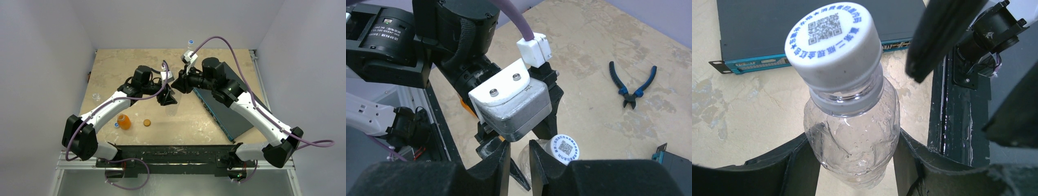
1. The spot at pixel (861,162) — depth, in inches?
3.8
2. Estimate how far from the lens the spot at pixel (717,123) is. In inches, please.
11.6
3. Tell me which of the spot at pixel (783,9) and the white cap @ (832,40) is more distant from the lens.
spot at pixel (783,9)
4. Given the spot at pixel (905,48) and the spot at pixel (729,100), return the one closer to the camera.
spot at pixel (729,100)
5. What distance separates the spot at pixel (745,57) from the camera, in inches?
11.7
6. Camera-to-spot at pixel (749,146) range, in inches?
11.6
